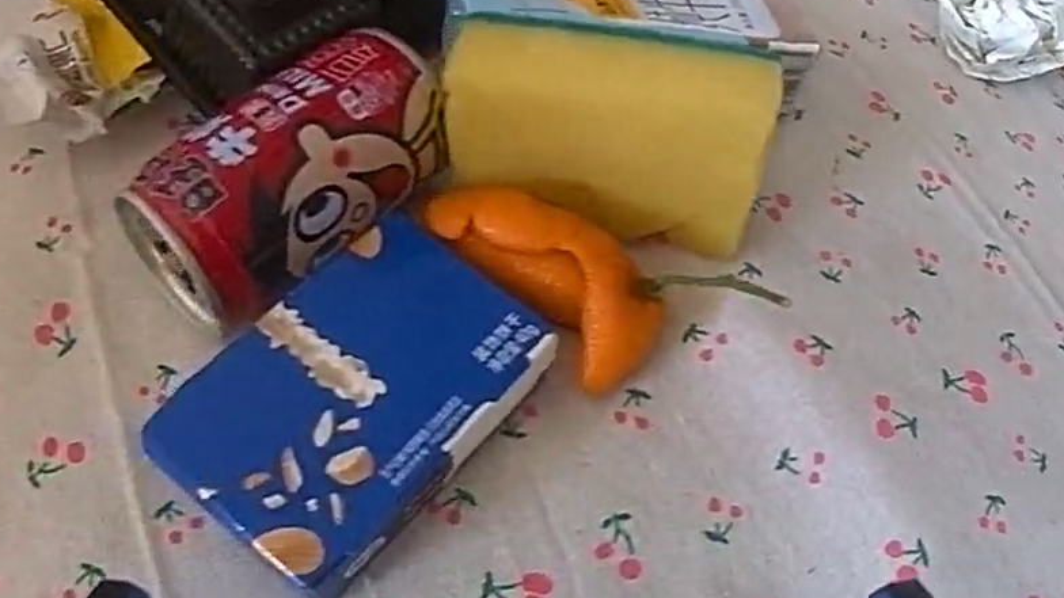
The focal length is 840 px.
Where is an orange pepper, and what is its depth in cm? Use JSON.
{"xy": [572, 277], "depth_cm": 21.6}
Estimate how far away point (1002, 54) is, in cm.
30.1
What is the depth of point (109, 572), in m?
0.188
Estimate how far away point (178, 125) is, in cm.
25.7
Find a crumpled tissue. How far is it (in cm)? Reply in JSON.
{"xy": [1006, 6], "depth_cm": 29.1}
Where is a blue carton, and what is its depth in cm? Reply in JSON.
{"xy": [348, 426], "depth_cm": 19.1}
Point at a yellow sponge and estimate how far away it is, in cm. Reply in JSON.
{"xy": [612, 128], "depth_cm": 20.6}
